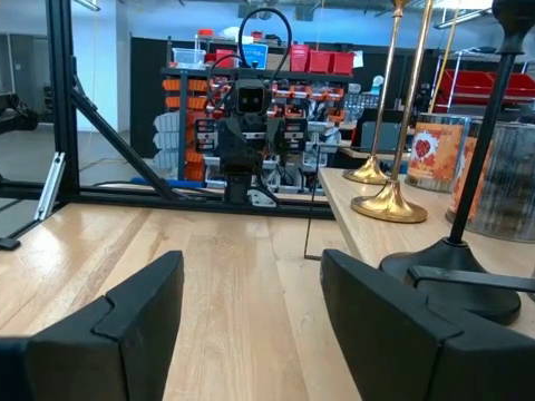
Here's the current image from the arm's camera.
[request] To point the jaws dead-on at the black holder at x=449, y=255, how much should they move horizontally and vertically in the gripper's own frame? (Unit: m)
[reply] The sideways and vertical offset from the gripper's axis to the black holder at x=449, y=255 is 0.116 m to the right and 0.040 m down.
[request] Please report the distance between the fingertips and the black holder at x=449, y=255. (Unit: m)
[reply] The black holder at x=449, y=255 is 0.146 m away.
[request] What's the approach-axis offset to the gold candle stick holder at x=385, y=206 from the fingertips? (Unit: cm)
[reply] 21.0 cm.
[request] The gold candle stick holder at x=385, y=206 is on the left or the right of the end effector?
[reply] Right, as far as I can tell.
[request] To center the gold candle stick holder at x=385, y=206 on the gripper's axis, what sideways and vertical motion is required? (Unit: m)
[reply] Move 0.142 m to the right and 0.062 m down.
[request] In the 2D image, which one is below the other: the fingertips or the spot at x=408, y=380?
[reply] The spot at x=408, y=380 appears below the fingertips in the 2D image.
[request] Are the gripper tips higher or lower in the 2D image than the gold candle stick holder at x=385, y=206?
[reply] The gripper tips are lower in the 2D image.
